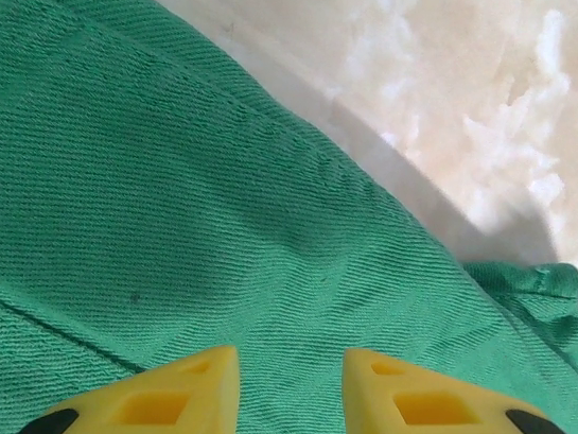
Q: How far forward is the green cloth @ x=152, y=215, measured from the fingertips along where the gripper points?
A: 3.0 cm from the fingertips.
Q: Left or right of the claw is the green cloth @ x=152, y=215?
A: Left.
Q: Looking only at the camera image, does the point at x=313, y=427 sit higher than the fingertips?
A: No.
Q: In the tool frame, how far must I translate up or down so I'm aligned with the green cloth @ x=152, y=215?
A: Shift 2.3 cm up.
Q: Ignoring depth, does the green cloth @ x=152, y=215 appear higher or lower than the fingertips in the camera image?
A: In the camera image, the green cloth @ x=152, y=215 appears higher than the fingertips.
